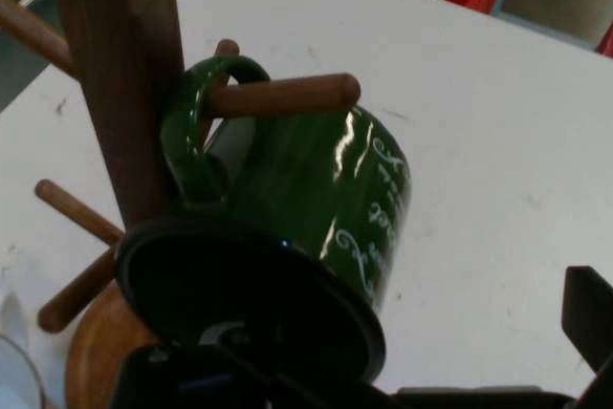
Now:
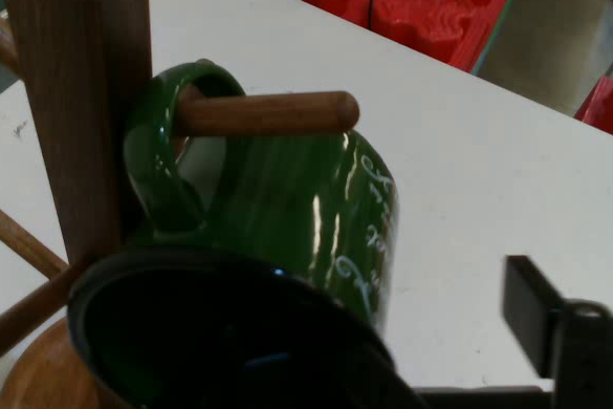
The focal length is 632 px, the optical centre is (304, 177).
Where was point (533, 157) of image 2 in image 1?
[553, 95]
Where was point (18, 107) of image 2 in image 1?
[55, 86]
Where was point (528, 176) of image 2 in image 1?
[549, 114]
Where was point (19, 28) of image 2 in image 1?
[72, 39]
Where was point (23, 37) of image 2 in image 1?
[77, 49]
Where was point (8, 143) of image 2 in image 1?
[52, 120]
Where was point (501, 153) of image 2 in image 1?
[521, 93]
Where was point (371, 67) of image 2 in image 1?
[388, 18]
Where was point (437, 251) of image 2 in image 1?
[461, 193]
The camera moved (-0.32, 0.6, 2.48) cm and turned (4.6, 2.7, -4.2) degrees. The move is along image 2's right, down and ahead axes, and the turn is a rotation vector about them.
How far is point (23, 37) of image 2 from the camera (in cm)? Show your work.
Match in image 1: (77, 49)
Lens distortion: small
With the camera's turn undone = (77, 49) rotated by (-4.6, -2.7, 4.2) degrees = (55, 82)
Disparity in y = 82 - 37 = 45 px
Pixels from centre = 82 - 177 = -95 px
Depth = (focal length * move down - pixels from centre * move ahead) / disparity = (632 * 0.6 - (-95) * 2.48) / 45 = (379.2 - (-235.6)) / 45 = 614.8 / 45 = 13.7 cm
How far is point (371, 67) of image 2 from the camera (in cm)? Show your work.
Match in image 1: (388, 18)
Lens distortion: small
With the camera's turn undone = (388, 18) rotated by (-4.6, -2.7, 4.2) degrees = (366, 77)
Disparity in y = 77 - 67 = 10 px
Pixels from centre = 77 - 177 = -100 px
Depth = (focal length * move down - pixels from centre * move ahead) / disparity = (632 * 0.6 - (-100) * 2.48) / 10 = (379.2 - (-248)) / 10 = 627.2 / 10 = 62.7 cm
